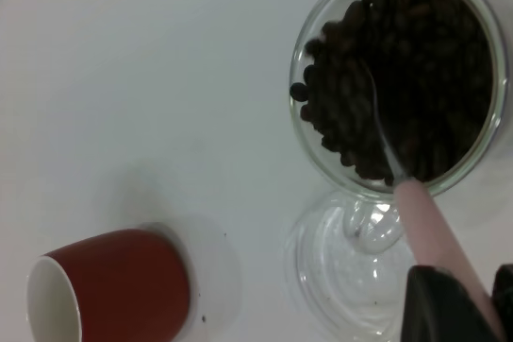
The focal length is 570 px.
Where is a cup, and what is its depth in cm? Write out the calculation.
Position in the image: (108, 295)
Endpoints: (26, 301), (189, 301)
Size in the image = 189 - 26 = 163 px
Physical size ~ 11.2 cm
Distance = focal length * physical size / size in the image = 570 * 11.2 / 163 = 39.2 cm
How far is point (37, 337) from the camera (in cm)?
39.8
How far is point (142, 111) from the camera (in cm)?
44.1
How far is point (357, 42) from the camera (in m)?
0.224
